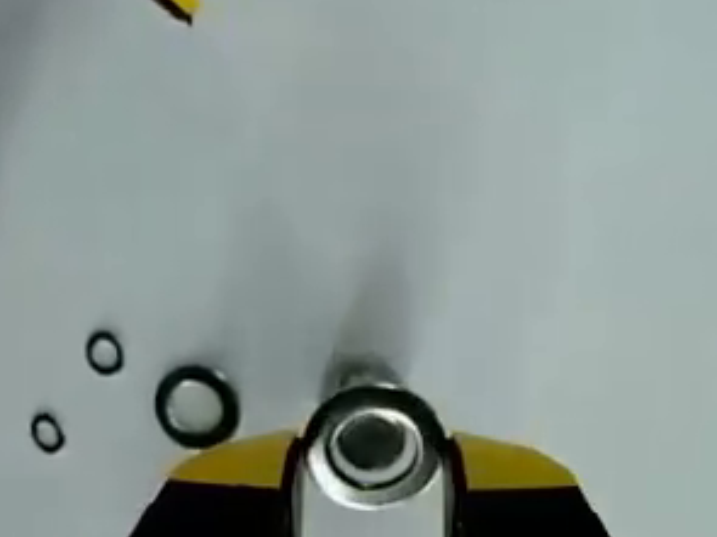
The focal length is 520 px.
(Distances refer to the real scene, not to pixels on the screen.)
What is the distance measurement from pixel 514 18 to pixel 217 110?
5.39 inches

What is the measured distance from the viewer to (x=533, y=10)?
0.205m

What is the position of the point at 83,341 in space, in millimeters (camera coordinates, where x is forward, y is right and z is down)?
(193, -114, 33)

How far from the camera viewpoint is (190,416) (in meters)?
0.193

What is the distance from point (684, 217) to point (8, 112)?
0.320 metres

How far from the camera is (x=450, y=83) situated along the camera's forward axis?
20.2 centimetres

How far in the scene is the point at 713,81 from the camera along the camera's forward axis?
0.679 ft

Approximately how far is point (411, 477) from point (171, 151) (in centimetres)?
15.3

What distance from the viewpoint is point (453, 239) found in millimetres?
199

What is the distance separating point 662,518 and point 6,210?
33.9 centimetres

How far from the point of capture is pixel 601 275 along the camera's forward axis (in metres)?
0.201

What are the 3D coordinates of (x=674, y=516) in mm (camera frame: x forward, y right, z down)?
(197, 153, 126)

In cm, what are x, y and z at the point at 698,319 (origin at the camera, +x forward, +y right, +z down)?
(20.1, 15.7, 2.8)

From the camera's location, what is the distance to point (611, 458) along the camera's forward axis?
19.8 cm

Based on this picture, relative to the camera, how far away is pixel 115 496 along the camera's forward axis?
0.191 m

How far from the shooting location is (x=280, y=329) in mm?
196

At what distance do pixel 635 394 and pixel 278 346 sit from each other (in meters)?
0.154

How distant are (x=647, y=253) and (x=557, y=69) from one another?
0.299ft
